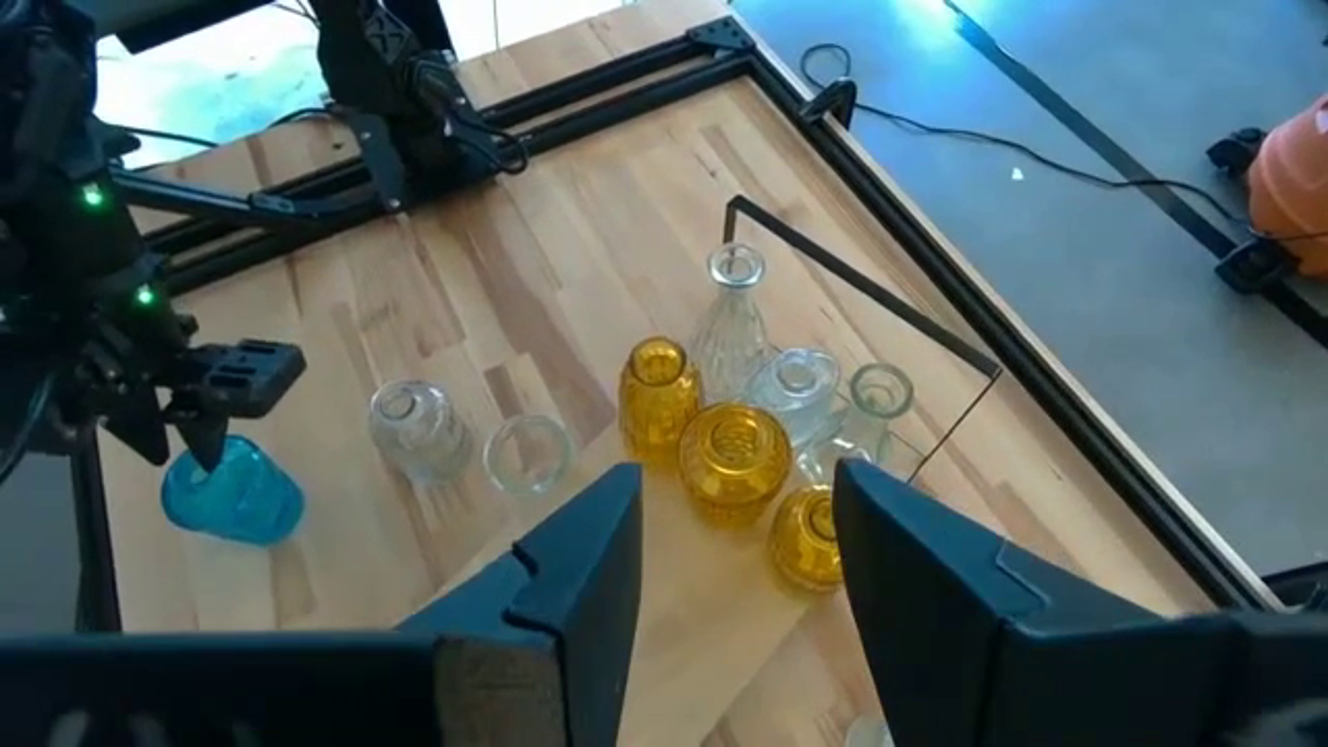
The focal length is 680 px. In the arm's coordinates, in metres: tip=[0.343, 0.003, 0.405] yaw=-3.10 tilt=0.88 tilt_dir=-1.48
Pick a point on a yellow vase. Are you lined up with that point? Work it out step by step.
Yellow vase: at (735, 453)
Spot straight below the gripper: (728, 690)
Gap right in the image ≈ 0.008 m
Gap up in the image ≈ 0.124 m
Image right, in the arm's axes = (cos(yaw), sin(yaw)) = (cos(-3.10), sin(-3.10)) = (-0.999, -0.042)
Image up, in the arm's axes = (-sin(yaw), cos(yaw)) = (0.042, -0.999)
Move = gap right × image right + gap up × image up = 0.008 × (-0.999, -0.042) + 0.124 × (0.042, -0.999) = (-0.003, -0.124) m
Goal = tip + move = (0.343, 0.003) + (-0.003, -0.124) = (0.340, -0.121) m
Length of the move = √((-0.003)² + (-0.124)²) = 0.124 m
Lined up (within 0.02 m)? 0.124 ≥ 0.02, so no
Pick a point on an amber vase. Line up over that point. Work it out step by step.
Amber vase: at (804, 546)
Spot straight below the gripper: (728, 690)
Gap right in the image ≈ 0.046 m
Gap up in the image ≈ 0.069 m
Image right, in the arm's axes = (cos(yaw), sin(yaw)) = (cos(-3.10), sin(-3.10)) = (-0.999, -0.042)
Image up, in the arm's axes = (-sin(yaw), cos(yaw)) = (0.042, -0.999)
Move = gap right × image right + gap up × image up = 0.046 × (-0.999, -0.042) + 0.069 × (0.042, -0.999) = (-0.043, -0.071) m
Goal = tip + move = (0.343, 0.003) + (-0.043, -0.071) = (0.300, -0.068) m
Length of the move = √((-0.043)² + (-0.071)²) = 0.083 m
Lined up before moving (within 0.02 m)? 0.083 ≥ 0.02, so no
